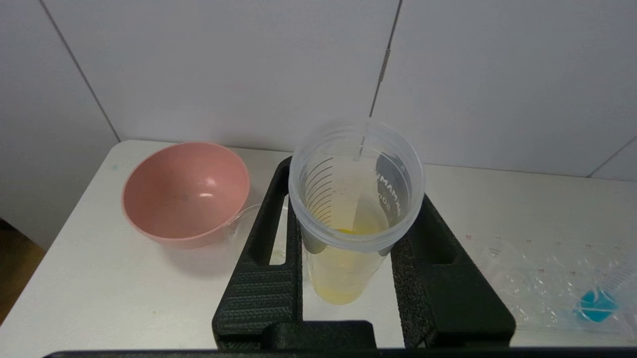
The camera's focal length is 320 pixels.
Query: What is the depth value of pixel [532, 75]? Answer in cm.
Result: 40.0 centimeters.
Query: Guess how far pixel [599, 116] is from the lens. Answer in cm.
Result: 44.5 centimeters.
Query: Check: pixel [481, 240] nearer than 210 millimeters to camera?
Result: No.
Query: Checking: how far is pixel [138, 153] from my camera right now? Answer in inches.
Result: 20.5 inches.
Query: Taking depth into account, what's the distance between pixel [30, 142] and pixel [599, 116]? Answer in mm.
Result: 897 millimeters.
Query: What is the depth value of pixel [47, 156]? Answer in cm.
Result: 57.9 centimeters.
